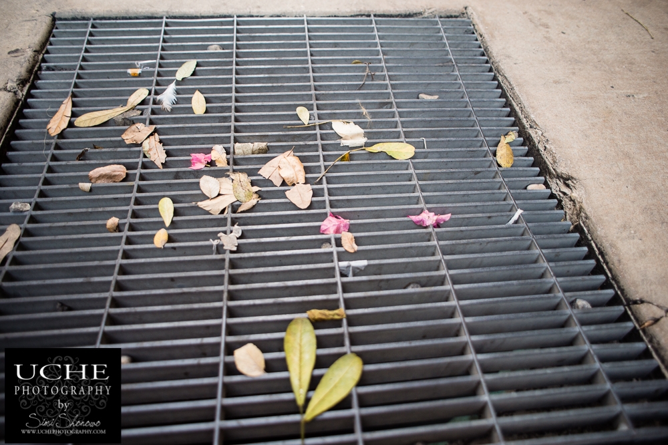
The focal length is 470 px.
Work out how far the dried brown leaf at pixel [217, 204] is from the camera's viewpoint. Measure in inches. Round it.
19 in.
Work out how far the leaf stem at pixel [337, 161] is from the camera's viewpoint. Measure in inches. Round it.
21 in.
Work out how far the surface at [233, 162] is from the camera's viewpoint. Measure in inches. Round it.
20 in.
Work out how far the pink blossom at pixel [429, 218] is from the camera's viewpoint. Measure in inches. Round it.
19 in.
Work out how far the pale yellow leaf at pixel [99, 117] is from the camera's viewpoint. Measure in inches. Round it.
22 in.
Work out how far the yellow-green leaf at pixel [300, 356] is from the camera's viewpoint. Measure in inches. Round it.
16 in.
